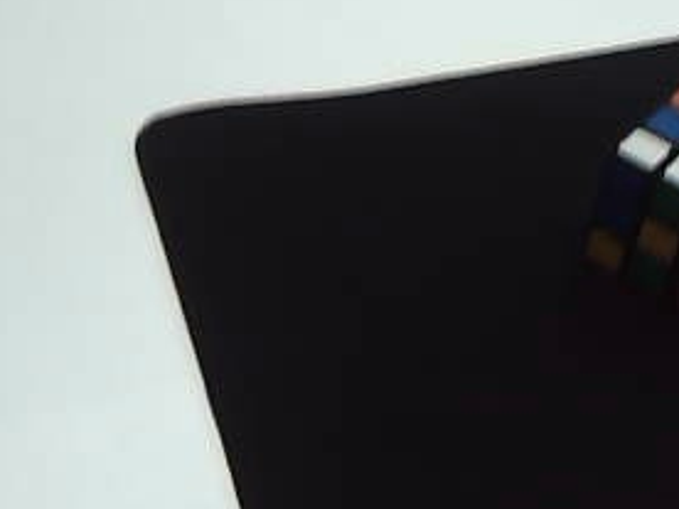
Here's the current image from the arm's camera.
Please estimate how far the spot at pixel 522,33 lies from the spot at pixel 503,446. Measure in centimetres. Use a full sentence.
Answer:
From the spot at pixel 522,33 to the spot at pixel 503,446 it is 24.6 centimetres.
How long would a straight line from the spot at pixel 92,3 to the spot at pixel 483,490 be? Measure in centimetres. Use a full sentence.
Answer:
The spot at pixel 92,3 and the spot at pixel 483,490 are 31.4 centimetres apart.
how far away is the spot at pixel 586,3 from the spot at pixel 650,286
Measure in centimetres. Use a full sentence.
Answer:
As the crow flies, the spot at pixel 650,286 to the spot at pixel 586,3 is 20.4 centimetres.
depth of the spot at pixel 522,33
Measure in centimetres. Use a full sentence.
Answer:
As far as I can tell, the spot at pixel 522,33 is 54.6 centimetres from the camera.
What's farther from the viewpoint: the spot at pixel 92,3 or the spot at pixel 483,490? Use a full sentence.
Answer:
Ranking the spot at pixel 92,3 and the spot at pixel 483,490 by depth, the farther comes out as the spot at pixel 92,3.
The spot at pixel 586,3 and the spot at pixel 503,446: which of them is farther from the lens? Use a full sentence.
Answer:
Depth comparison of the spot at pixel 586,3 and the spot at pixel 503,446: the farther is the spot at pixel 586,3.
